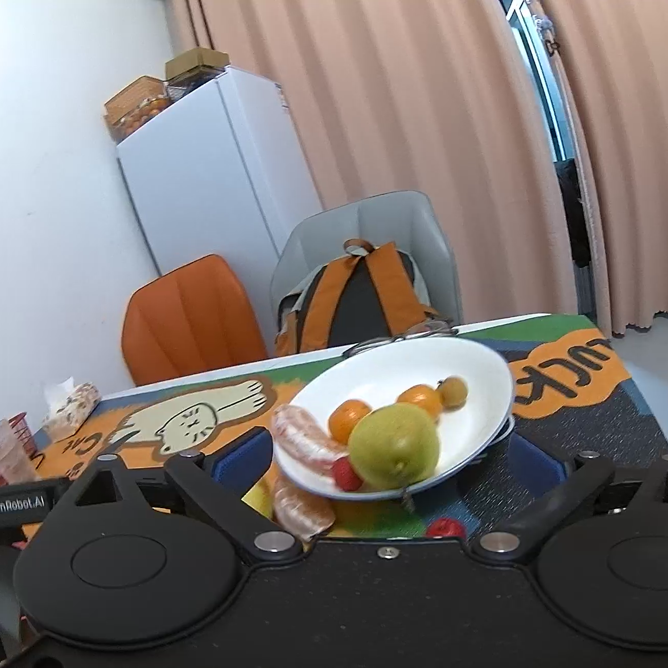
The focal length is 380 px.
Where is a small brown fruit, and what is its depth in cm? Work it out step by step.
Pixel: (453, 392)
Edges: (448, 376), (458, 408)
Apparent size = √((458 - 448)² + (408 - 376)²) = 34 px
Real size ≈ 2.8 cm
Distance = focal length · real size / apparent size = 380 · 2.8 / 34 = 31.3 cm
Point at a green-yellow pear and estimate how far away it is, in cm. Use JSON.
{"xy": [394, 446], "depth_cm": 22.1}
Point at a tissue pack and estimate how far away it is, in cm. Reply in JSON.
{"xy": [72, 404], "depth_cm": 56.9}
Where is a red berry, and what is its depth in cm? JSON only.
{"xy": [445, 527], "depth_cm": 21.0}
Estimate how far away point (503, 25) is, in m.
1.03
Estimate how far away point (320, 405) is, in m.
0.36
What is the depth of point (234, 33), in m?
1.18
